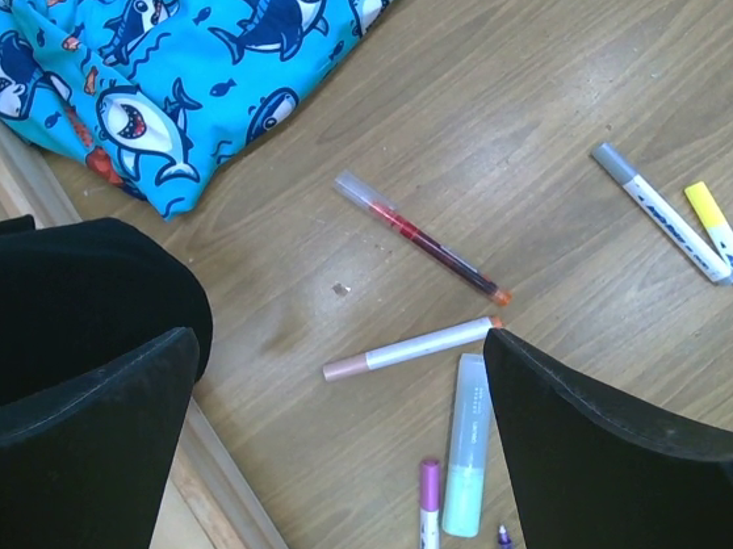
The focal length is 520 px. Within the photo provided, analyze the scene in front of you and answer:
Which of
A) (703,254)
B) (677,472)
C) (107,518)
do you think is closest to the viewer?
(677,472)

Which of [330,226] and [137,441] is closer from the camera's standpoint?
[137,441]

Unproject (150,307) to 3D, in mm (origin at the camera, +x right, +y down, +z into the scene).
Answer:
(-93, 14, 219)

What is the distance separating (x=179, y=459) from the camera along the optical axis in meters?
0.308

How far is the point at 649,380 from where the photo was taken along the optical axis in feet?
1.122

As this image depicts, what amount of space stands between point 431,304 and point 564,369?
24.3 cm

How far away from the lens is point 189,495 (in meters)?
0.306

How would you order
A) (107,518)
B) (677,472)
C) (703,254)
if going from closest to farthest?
1. (677,472)
2. (107,518)
3. (703,254)

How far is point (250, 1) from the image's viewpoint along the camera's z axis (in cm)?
31.6

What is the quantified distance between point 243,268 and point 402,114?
0.506ft

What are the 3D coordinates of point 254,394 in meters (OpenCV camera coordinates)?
(-0.079, 0.084, 0.359)

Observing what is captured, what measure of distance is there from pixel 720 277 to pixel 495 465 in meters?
0.192

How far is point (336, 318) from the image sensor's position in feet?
1.169

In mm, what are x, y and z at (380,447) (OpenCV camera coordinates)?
(9, 119, 352)

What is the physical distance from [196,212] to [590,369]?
29.3 cm

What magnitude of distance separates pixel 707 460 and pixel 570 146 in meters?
0.328

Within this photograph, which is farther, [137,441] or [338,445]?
[338,445]

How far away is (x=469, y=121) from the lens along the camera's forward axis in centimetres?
35.4

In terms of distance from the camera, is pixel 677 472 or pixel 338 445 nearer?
pixel 677 472

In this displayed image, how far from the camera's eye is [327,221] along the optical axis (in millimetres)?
358

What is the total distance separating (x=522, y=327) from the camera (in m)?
0.348

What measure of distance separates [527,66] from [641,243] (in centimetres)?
14.3

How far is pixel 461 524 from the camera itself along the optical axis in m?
0.329
